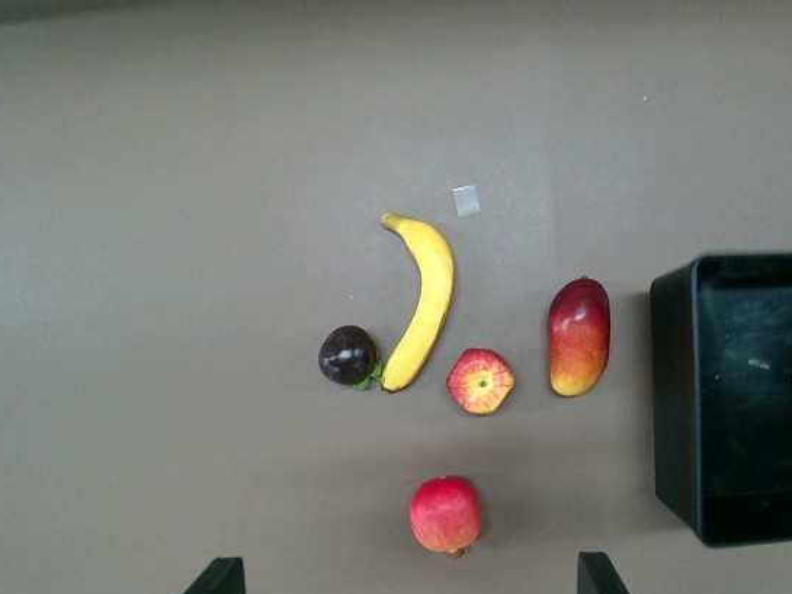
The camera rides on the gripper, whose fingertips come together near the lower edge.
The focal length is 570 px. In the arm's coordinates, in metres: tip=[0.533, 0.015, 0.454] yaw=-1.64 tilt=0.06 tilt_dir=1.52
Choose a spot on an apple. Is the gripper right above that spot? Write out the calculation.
Apple: at (480, 382)
Where the gripper would land: (464, 381)
Error right in the picture ≈ 0.016 m
Error up in the picture ≈ -0.002 m
Picture right, in the arm's axes = (cos(yaw), sin(yaw)) = (cos(-1.64), sin(-1.64)) = (-0.069, -0.998)
Picture up, in the arm's axes = (-sin(yaw), cos(yaw)) = (0.998, -0.069)
Move = error right × picture right + error up × picture up = 0.016 × (-0.069, -0.998) + (-0.002) × (0.998, -0.069) = (-0.003, -0.016) m
Goal = tip + move = (0.533, 0.015) + (-0.003, -0.016) = (0.530, -0.001) m
Length of the move = √((-0.003)² + (-0.016)²) = 0.016 m
Lined up (within 0.02 m)? 0.016 < 0.02, so yes
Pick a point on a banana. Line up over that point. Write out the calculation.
Banana: at (425, 299)
Where the gripper would land: (464, 381)
Error right in the picture ≈ -0.040 m
Error up in the picture ≈ 0.081 m
Picture right, in the arm's axes = (cos(yaw), sin(yaw)) = (cos(-1.64), sin(-1.64)) = (-0.069, -0.998)
Picture up, in the arm's axes = (-sin(yaw), cos(yaw)) = (0.998, -0.069)
Move = error right × picture right + error up × picture up = -0.040 × (-0.069, -0.998) + 0.081 × (0.998, -0.069) = (0.084, 0.034) m
Goal = tip + move = (0.533, 0.015) + (0.084, 0.034) = (0.617, 0.049) m
Length of the move = √(0.084² + 0.034²) = 0.091 m
Lined up before moving (within 0.02 m)? 0.091 ≥ 0.02, so no
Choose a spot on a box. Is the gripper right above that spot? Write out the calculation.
Box: at (676, 392)
Where the gripper would land: (464, 381)
Error right in the picture ≈ 0.198 m
Error up in the picture ≈ -0.010 m
Picture right, in the arm's axes = (cos(yaw), sin(yaw)) = (cos(-1.64), sin(-1.64)) = (-0.069, -0.998)
Picture up, in the arm's axes = (-sin(yaw), cos(yaw)) = (0.998, -0.069)
Move = error right × picture right + error up × picture up = 0.198 × (-0.069, -0.998) + (-0.010) × (0.998, -0.069) = (-0.024, -0.197) m
Goal = tip + move = (0.533, 0.015) + (-0.024, -0.197) = (0.509, -0.182) m
Length of the move = √((-0.024)² + (-0.197)²) = 0.198 m
Lined up (within 0.02 m)? 0.198 ≥ 0.02, so no
